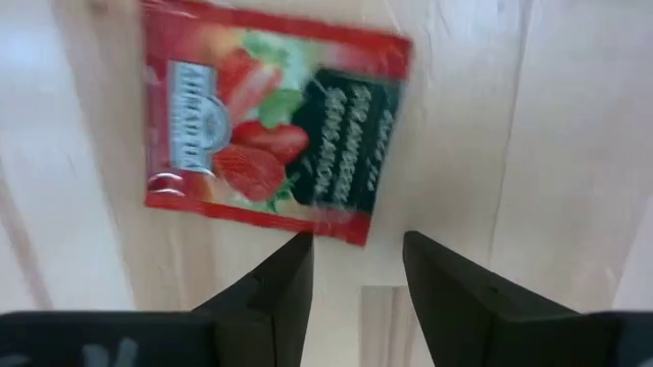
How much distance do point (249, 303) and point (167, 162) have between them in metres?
0.064

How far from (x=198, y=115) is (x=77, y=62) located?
41mm

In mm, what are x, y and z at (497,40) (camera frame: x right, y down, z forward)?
(46, -39, 88)

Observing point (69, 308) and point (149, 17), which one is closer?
point (149, 17)

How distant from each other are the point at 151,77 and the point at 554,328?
0.360ft

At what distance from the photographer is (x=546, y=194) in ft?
0.334

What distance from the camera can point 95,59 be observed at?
3.86 inches

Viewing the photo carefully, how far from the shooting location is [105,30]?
0.095 meters

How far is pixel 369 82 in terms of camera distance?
0.302 ft

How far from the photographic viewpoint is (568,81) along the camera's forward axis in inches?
3.56

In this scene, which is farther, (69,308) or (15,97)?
(69,308)

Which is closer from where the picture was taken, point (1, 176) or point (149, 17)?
point (149, 17)

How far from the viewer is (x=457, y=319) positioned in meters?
0.071

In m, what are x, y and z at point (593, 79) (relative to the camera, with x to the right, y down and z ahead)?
(0.073, -0.029, 0.090)

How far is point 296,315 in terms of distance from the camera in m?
0.077

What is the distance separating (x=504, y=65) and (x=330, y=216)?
0.067m

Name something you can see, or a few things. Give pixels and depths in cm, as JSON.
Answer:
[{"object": "red tea sachet", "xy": [271, 133], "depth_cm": 9.9}]

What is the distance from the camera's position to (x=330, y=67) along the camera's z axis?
92 millimetres
